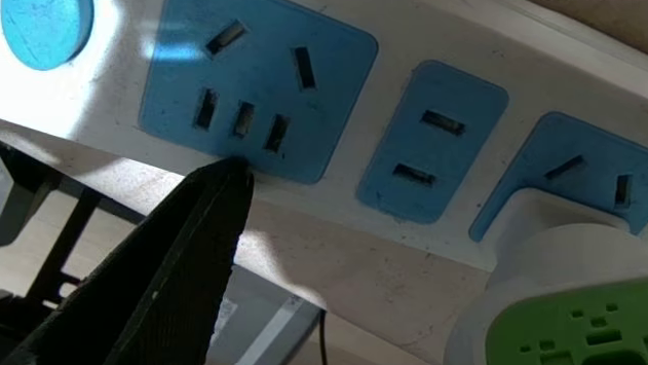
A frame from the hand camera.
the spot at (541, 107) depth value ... 13.9 cm.
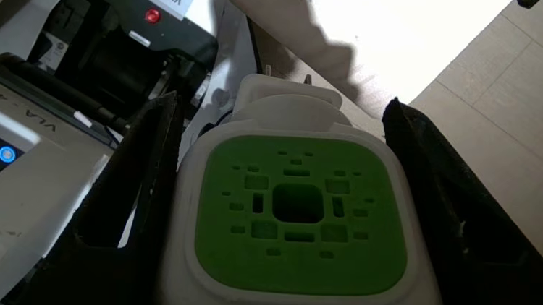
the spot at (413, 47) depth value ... 34.1 cm.
